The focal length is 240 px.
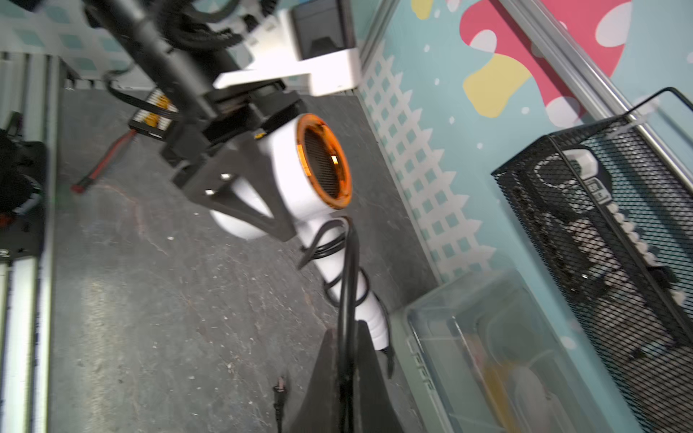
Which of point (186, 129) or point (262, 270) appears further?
point (262, 270)

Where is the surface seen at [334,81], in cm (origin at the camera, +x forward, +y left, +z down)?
(14.9, 0.4, -7.3)

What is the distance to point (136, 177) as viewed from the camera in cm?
46.6

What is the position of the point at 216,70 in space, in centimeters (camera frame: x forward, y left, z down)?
(16.8, 8.7, -9.0)

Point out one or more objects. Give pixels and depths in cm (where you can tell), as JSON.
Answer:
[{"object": "black cord", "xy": [347, 262]}, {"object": "plug", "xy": [279, 386], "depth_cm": 41.7}]

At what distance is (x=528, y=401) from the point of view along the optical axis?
350 mm

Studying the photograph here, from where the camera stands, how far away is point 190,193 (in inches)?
6.60

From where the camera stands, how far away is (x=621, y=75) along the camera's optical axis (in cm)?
33.8

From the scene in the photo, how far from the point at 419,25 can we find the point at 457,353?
66.7cm

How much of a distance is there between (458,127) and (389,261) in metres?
0.332

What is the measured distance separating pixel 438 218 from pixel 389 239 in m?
0.144

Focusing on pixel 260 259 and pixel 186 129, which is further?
pixel 260 259

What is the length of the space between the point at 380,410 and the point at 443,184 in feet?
2.022

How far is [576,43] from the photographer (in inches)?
14.11

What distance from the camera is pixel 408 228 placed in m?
0.661

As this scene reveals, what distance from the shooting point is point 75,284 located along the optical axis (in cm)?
37.7

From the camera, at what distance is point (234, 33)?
0.517 ft

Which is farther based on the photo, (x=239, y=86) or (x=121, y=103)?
(x=121, y=103)
